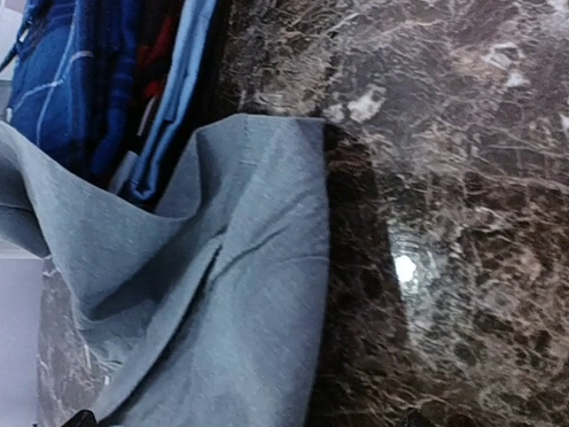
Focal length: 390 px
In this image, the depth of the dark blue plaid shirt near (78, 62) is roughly 168 millimetres.
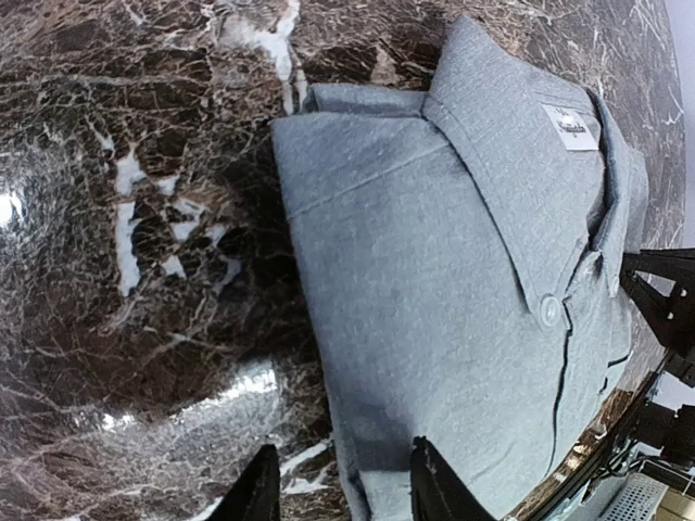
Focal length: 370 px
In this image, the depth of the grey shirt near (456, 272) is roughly 105 millimetres.
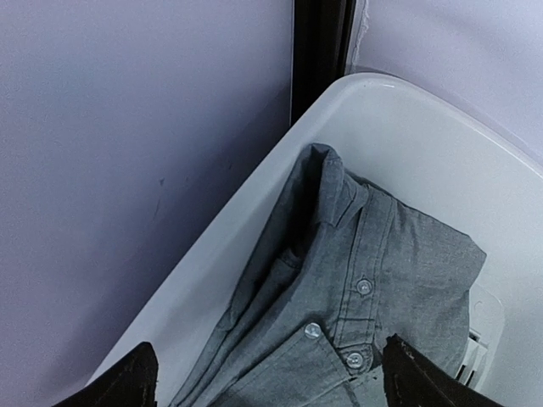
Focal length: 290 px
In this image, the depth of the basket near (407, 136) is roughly 173 millimetres.
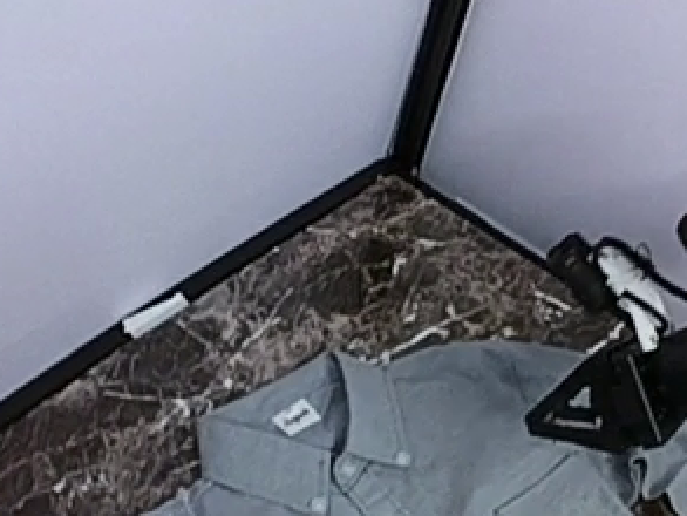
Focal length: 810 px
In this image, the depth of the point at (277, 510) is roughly 552 millimetres.
